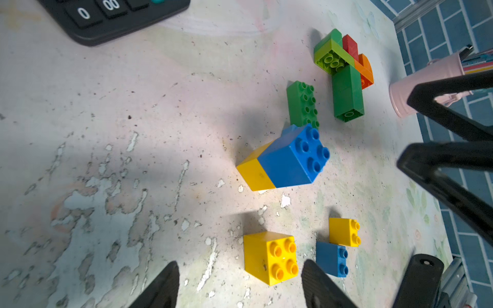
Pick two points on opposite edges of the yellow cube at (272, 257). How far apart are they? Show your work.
Real size ≈ 4.8 cm
Edge pixels: (244, 261), (296, 255)
Size in the image = √((296 - 244)² + (261 - 255)²) = 52 px
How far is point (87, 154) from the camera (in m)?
0.12
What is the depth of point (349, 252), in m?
0.25
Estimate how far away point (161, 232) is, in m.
0.14
